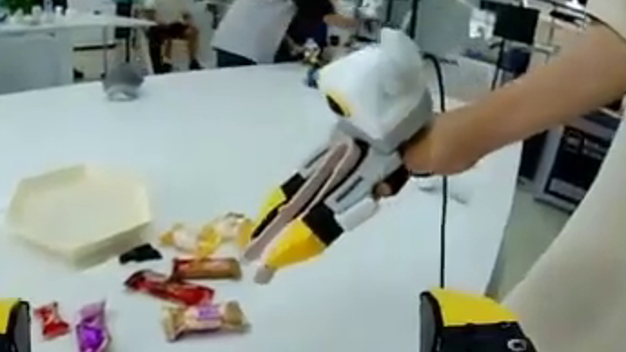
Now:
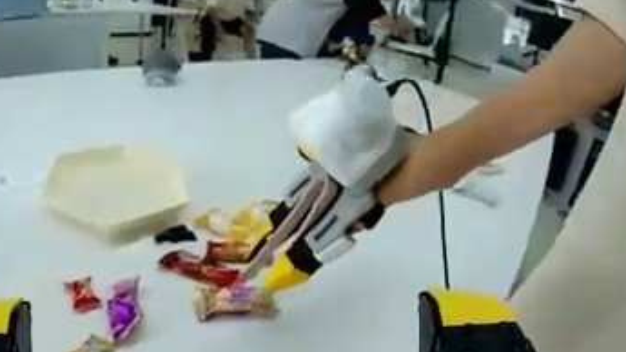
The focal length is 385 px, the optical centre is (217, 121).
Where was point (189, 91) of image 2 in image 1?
[151, 105]
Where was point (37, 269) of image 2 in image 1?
[5, 296]
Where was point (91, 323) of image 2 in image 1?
[61, 349]
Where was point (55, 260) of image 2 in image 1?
[22, 284]
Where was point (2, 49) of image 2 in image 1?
out of view
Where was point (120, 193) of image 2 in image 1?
[84, 214]
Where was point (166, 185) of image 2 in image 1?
[129, 203]
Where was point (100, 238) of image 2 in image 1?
[65, 262]
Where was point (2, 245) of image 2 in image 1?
out of view
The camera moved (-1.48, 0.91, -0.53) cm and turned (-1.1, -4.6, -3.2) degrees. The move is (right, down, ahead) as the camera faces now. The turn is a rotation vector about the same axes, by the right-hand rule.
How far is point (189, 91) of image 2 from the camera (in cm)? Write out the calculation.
Same point in image 1: (151, 105)
Lens distortion: small
With the camera's turn undone = (151, 105) rotated by (1.1, 4.6, 3.2) degrees = (184, 95)
Disparity in x = 184 − 189 = -5 px, too small to triangulate
Depth ≈ 106.3 cm
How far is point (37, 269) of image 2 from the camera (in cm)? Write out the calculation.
Same point in image 1: (5, 296)
Lens distortion: too large to triangulate
Depth ≈ 37.4 cm
